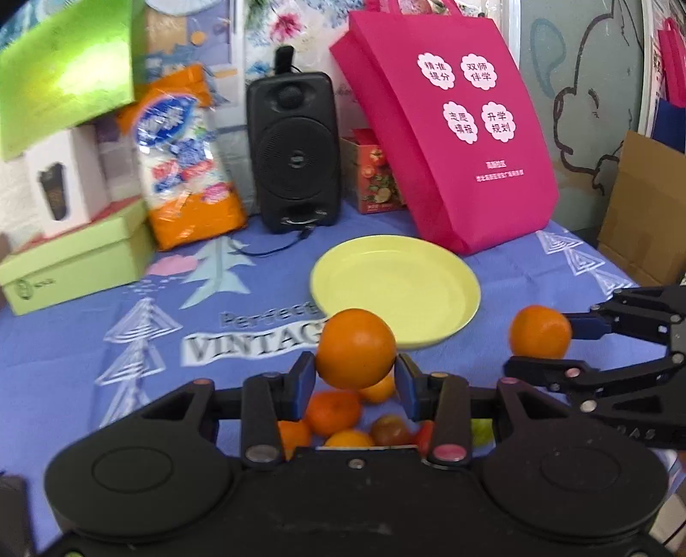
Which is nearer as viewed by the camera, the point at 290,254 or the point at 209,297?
the point at 209,297

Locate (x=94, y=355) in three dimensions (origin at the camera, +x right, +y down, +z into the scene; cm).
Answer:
(-28.5, 8.0, 25.8)

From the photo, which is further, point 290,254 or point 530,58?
point 530,58

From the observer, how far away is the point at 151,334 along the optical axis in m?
0.295

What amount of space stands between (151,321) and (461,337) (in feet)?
1.109

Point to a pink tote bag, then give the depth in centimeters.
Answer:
[446, 127], 39.7 centimeters

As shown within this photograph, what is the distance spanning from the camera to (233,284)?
1.191 feet

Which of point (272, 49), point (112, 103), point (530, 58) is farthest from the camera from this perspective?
point (530, 58)

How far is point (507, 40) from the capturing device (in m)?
0.475

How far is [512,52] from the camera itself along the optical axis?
0.491 metres

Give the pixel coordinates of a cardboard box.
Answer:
(642, 214)

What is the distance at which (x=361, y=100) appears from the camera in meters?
0.428

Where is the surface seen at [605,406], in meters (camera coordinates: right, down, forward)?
(0.118, 0.058, 0.106)

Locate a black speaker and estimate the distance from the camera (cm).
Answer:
[294,149], 40.0 cm

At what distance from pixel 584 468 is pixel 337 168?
0.444m

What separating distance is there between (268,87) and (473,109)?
0.311 meters

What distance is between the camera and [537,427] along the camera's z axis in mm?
62

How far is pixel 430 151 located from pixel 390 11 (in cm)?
28.1

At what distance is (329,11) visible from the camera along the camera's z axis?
38.9 centimetres

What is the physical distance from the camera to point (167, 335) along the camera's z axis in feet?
0.965

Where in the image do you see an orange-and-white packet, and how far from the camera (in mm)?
[184,159], 390 mm

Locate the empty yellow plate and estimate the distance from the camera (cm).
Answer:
(394, 288), 36.2 cm
